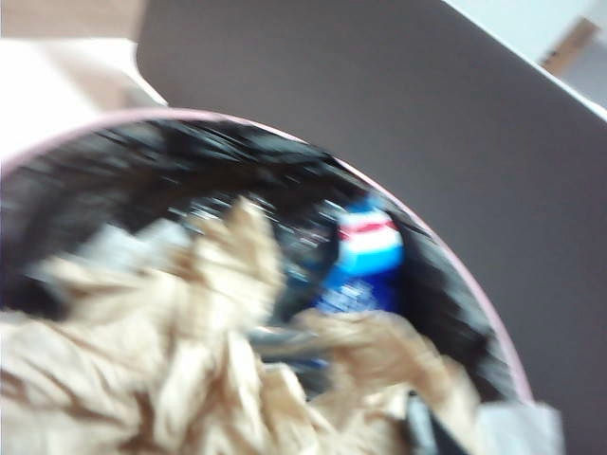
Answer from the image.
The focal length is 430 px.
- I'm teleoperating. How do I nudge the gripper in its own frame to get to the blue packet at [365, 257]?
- 35mm right, 46mm down, 117mm forward
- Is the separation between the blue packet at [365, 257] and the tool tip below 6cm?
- Nope
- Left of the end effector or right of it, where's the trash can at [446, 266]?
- Right
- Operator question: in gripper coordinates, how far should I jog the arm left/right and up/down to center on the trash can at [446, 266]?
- 83mm right, 65mm down
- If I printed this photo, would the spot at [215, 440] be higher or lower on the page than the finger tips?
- Lower
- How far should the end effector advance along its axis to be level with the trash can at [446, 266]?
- 135mm
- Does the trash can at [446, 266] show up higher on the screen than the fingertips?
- Yep
